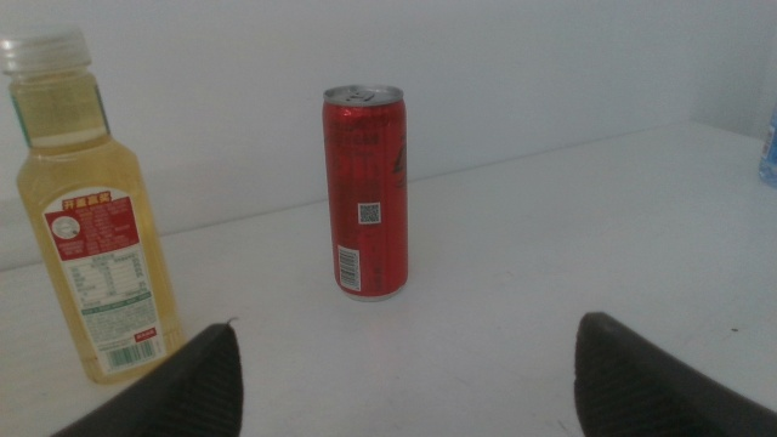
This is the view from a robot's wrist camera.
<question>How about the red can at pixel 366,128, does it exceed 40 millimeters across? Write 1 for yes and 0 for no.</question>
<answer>1</answer>
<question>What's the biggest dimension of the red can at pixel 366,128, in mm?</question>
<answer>150 millimeters</answer>
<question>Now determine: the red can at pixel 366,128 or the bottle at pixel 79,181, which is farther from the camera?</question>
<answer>the red can</answer>
